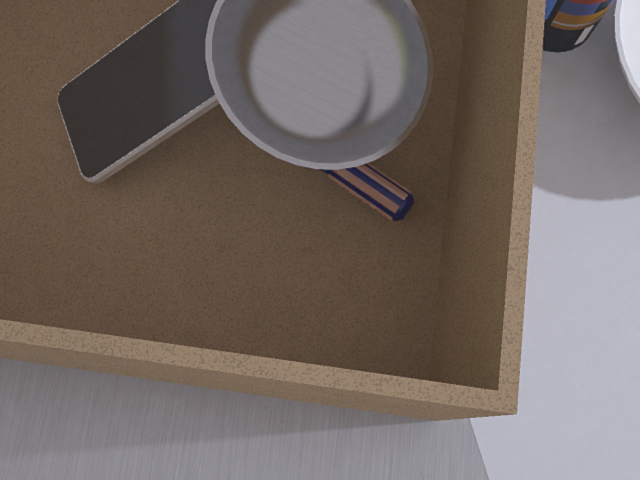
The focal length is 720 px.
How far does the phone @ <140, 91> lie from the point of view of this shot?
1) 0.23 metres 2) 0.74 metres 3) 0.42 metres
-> 3)
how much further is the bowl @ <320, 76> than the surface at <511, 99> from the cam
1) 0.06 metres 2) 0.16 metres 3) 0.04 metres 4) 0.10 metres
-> 4)
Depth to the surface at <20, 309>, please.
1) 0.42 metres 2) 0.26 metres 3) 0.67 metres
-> 1)
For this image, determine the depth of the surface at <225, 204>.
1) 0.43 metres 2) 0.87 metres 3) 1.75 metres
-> 1)
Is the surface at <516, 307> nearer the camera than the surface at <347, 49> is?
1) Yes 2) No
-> 1)
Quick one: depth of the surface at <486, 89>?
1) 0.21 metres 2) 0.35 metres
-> 2)
